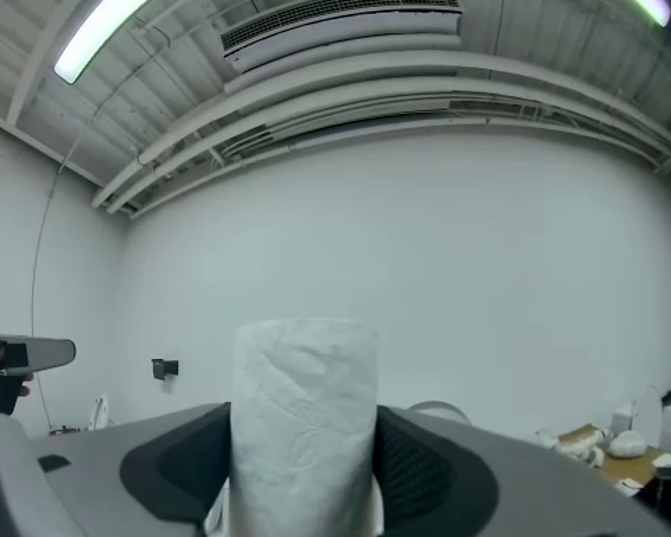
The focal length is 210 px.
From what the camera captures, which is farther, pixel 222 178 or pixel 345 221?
pixel 222 178

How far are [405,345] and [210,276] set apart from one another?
121.2 centimetres

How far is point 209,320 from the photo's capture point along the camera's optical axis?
1.107 metres

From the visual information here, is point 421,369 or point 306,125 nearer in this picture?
point 421,369

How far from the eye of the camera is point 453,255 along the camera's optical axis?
1.003 metres

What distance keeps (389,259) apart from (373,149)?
2.585 ft

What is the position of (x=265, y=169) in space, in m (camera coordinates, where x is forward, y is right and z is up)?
(1.466, -0.498, 0.756)

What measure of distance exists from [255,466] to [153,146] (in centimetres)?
190.9

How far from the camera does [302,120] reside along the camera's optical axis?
131.1cm

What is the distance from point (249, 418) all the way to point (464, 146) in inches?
66.92

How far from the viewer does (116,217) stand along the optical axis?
1.604m

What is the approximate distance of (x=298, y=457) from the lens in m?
0.057

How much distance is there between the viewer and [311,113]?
1286 millimetres

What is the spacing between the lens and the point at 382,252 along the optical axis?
1069 mm

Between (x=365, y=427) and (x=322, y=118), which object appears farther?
(x=322, y=118)

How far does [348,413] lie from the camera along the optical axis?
0.227 ft

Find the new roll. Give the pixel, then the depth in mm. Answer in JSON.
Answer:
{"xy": [306, 436], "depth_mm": 61}

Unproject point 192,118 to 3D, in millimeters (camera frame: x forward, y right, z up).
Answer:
(1062, -871, 1025)
